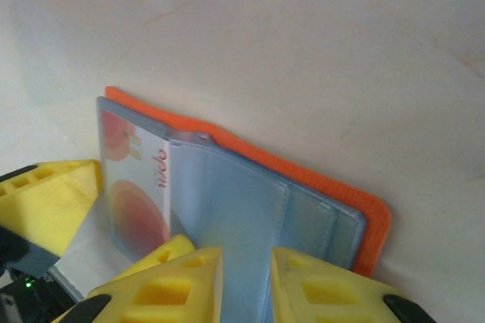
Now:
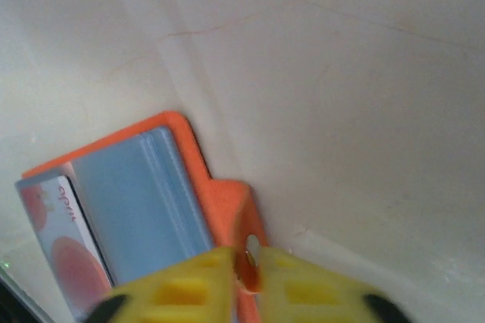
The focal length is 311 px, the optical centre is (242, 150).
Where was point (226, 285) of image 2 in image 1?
on the gripper
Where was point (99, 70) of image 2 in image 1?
[108, 63]
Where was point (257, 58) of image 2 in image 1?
[220, 22]
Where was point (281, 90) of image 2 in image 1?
[243, 46]
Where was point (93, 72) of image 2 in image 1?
[103, 66]
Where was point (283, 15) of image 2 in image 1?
out of view
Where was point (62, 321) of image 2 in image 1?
hidden
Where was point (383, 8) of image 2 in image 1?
out of view
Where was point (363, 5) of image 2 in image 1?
out of view
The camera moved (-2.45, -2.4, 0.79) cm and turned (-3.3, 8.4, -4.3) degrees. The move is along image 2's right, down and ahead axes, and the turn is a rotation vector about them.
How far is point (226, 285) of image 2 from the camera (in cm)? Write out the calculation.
In image 1: it moves with the camera, so can't triangulate
Depth ≈ 6.8 cm
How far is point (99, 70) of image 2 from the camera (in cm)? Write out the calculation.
In image 1: (108, 63)
Lens distortion: small
With the camera's turn undone = (108, 63) rotated by (3.3, -8.4, 4.3) degrees = (55, 23)
Disparity in y = 23 − 70 = -47 px
Pixels from centre = 23 − 150 = -127 px
Depth = (focal length × move down − pixels from centre × move ahead) ÷ disparity = (311 × (-2.4) − (-127) × 0.79) ÷ (-47) = (-746.4 − (-100.33)) ÷ (-47) = -646.07 ÷ (-47) = 13.7 cm
